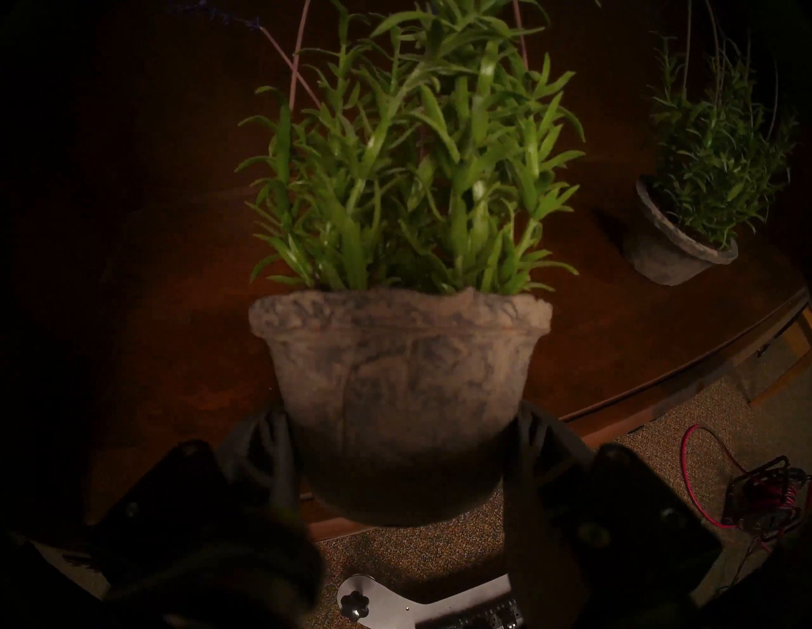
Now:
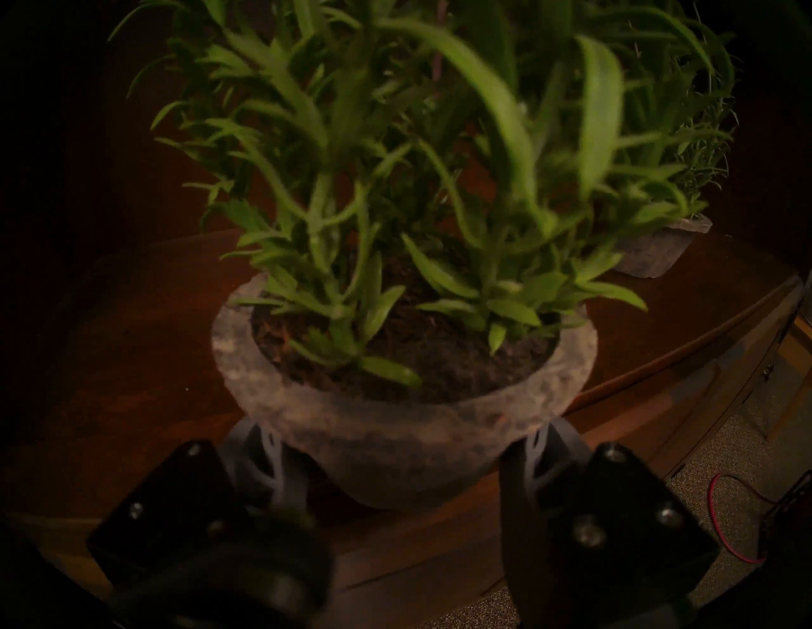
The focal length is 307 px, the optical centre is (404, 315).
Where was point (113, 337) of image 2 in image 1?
[177, 325]
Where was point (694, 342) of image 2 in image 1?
[687, 363]
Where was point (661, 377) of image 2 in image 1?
[651, 393]
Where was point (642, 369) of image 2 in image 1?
[636, 388]
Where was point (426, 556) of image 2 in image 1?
hidden
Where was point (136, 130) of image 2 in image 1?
[157, 84]
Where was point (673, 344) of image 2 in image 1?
[669, 364]
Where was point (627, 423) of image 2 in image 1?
[613, 431]
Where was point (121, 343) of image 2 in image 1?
[188, 333]
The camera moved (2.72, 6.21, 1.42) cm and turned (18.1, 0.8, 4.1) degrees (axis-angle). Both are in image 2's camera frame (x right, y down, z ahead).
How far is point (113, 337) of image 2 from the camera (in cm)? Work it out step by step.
In image 1: (177, 325)
Lens distortion: too large to triangulate
Depth by eye ≈ 16.0 cm
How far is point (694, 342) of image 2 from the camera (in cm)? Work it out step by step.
In image 1: (687, 363)
Lens distortion: too large to triangulate
Depth by eye ≈ 16.3 cm
